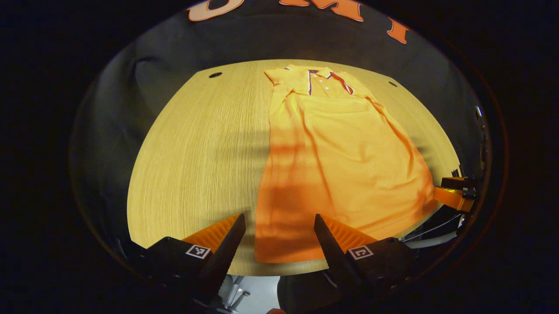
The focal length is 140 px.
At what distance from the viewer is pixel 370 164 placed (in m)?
0.220

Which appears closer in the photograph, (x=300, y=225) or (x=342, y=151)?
(x=300, y=225)

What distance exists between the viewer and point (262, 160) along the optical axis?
23.2 centimetres

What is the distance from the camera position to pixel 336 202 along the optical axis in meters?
0.189

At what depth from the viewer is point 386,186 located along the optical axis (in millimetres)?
194

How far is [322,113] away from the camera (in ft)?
0.926

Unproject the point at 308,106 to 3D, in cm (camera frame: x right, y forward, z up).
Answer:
(6.4, 29.1, 14.1)

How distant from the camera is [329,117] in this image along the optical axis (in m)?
0.276

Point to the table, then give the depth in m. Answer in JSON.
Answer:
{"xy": [192, 148], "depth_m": 0.249}

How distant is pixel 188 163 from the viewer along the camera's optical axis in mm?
232

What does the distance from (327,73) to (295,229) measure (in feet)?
1.743

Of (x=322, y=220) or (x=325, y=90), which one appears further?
(x=325, y=90)

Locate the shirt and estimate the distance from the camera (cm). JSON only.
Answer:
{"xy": [336, 161], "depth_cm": 22.4}

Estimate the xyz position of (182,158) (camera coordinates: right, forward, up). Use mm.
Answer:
(-200, 238, 6)

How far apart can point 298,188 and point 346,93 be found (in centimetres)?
33.8

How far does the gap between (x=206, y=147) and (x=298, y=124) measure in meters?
0.190

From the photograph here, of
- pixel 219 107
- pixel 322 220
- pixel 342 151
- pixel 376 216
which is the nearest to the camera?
pixel 322 220

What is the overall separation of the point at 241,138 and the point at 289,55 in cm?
55.0

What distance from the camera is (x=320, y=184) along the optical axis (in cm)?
20.5
